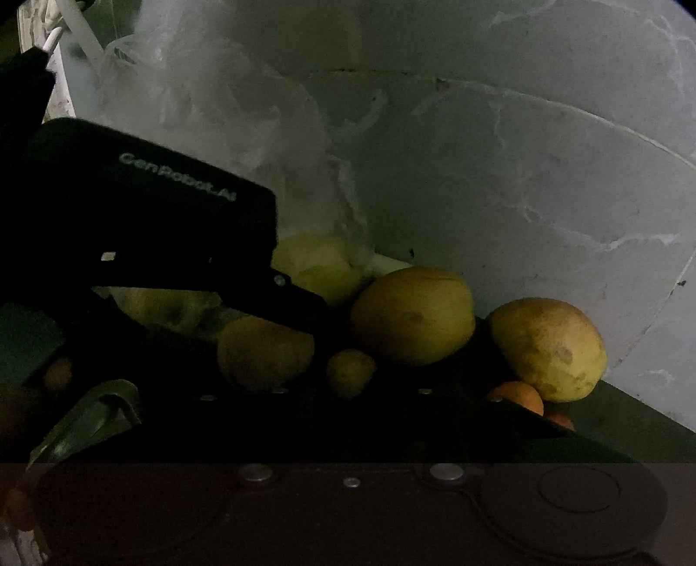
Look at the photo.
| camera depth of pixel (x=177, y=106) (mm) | 152 |
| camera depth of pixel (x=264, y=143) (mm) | 146 |
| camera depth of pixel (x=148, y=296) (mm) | 168 |
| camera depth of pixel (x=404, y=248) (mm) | 214 |
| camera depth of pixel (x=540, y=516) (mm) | 39 |
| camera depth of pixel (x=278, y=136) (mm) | 149 |
